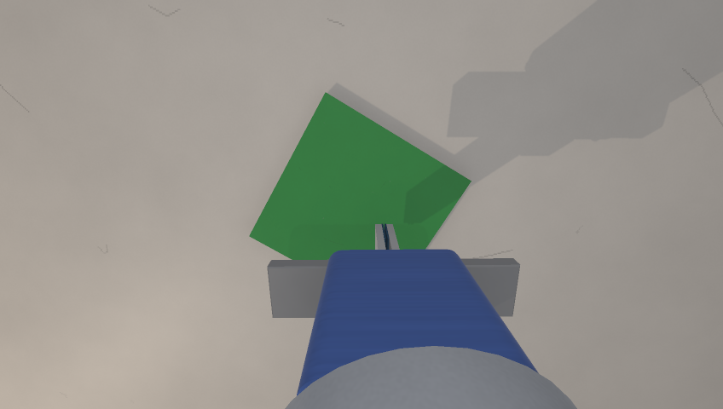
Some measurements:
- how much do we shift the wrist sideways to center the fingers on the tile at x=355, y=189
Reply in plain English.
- The lateral offset of the tile at x=355, y=189 from the gripper fingertips is 0.6 inches left.
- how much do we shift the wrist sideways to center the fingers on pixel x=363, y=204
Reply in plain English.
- The lateral offset of pixel x=363, y=204 from the gripper fingertips is 0.4 inches left.
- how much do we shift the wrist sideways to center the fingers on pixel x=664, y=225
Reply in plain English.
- The lateral offset of pixel x=664, y=225 from the gripper fingertips is 6.2 inches right.
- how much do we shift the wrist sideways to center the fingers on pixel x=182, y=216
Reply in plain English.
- The lateral offset of pixel x=182, y=216 from the gripper fingertips is 4.5 inches left.
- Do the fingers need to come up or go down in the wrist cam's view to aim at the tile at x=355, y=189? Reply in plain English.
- The gripper, to aim squarely at the tile at x=355, y=189, must move in the image up.
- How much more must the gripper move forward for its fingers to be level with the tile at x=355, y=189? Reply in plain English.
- The forward distance from the fingertips along the gripper's pointing direction to the tile at x=355, y=189 is 0.6 inches.
